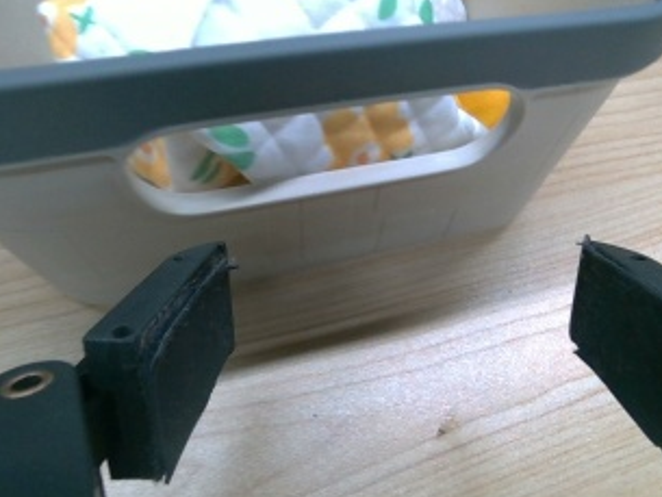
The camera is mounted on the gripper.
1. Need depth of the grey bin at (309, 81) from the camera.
3.3 in
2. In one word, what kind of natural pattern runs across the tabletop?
Woodgrain
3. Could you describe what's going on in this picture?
A pale plastic bin with a darker grey rim sits on a light wooden surface, holding quilted fabric printed in white, orange and green. Two dark gripper fingers are spread open in front of it. Some of the fabric shows through an oval opening in the side of the bin.
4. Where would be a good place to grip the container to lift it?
By the cutout handle or the rim.
